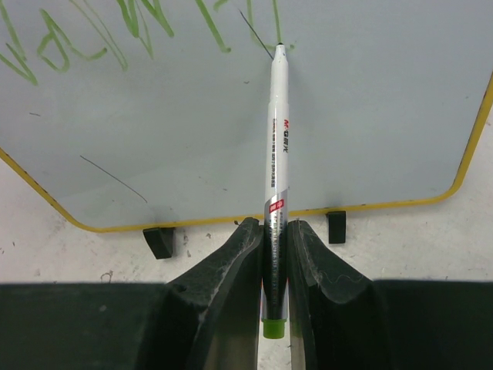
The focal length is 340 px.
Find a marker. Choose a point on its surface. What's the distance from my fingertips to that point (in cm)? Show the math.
Where the fingertips would meet: pixel (274, 225), depth: about 14.9 cm
Marker: pixel (276, 215), depth: about 13.8 cm
Ahead = object depth - fingertip depth = 13.8 - 14.9 = -1.1 cm
Right of the fingertips: about 0.1 cm
Down from the fingertips: about -0.6 cm
Distance = sqrt(ahead^2 + right^2 + down^2) = sqrt((-1.1)^2 + 0.1^2 + (-0.6)^2) = 1.3 cm
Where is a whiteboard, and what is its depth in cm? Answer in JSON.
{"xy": [112, 89], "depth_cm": 17.6}
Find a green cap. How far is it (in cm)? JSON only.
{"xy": [273, 325], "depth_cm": 11.7}
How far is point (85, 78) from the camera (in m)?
0.170
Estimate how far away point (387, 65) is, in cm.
16.7
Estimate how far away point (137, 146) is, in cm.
20.6
